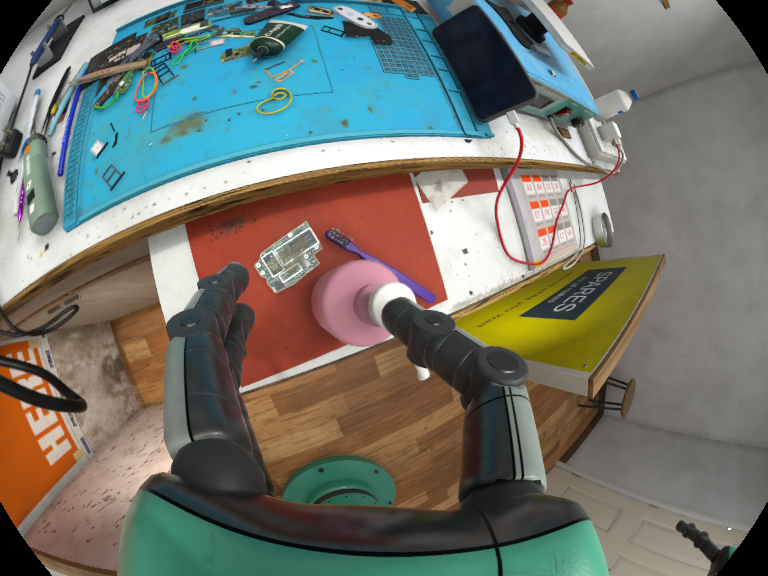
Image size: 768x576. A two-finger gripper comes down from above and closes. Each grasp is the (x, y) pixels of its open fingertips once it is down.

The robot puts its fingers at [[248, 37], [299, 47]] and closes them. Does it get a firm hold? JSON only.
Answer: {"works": true}

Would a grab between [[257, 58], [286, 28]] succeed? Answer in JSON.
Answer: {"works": false, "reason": "too_narrow"}

